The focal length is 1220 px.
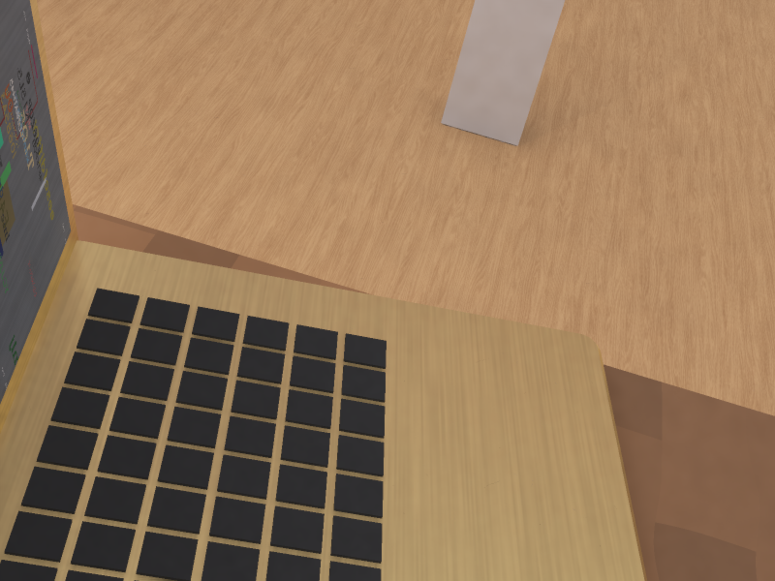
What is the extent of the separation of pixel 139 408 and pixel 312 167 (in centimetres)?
154.7

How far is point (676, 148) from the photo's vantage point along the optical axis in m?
2.283

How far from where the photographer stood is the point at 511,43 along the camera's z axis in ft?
6.701

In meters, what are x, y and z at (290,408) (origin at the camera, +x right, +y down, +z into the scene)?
(-0.034, 0.041, 0.428)

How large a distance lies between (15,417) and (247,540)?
88 mm

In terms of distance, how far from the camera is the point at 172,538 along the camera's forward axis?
1.213 feet

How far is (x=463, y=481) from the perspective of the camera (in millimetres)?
419

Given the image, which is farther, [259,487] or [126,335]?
[126,335]

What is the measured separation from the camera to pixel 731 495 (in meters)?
0.463

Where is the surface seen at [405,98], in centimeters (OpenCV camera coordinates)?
(3.2, -34.7, 220.4)

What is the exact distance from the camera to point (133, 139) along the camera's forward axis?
1.887 meters

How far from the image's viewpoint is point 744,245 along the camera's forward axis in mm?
2044

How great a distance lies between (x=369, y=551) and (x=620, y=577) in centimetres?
8.4

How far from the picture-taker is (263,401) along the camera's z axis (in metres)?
0.428

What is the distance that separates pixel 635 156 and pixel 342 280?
757mm

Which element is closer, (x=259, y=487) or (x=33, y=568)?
(x=33, y=568)

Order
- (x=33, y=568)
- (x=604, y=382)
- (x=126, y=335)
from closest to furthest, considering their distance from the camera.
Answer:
1. (x=33, y=568)
2. (x=126, y=335)
3. (x=604, y=382)

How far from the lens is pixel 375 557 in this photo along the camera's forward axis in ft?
1.252

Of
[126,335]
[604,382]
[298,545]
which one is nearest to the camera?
[298,545]

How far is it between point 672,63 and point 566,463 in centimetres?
230.6

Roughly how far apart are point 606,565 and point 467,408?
8.0 cm

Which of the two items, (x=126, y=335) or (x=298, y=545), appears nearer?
(x=298, y=545)

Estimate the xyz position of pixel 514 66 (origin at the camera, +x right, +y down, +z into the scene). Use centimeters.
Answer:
(21.5, -37.9, 206.4)
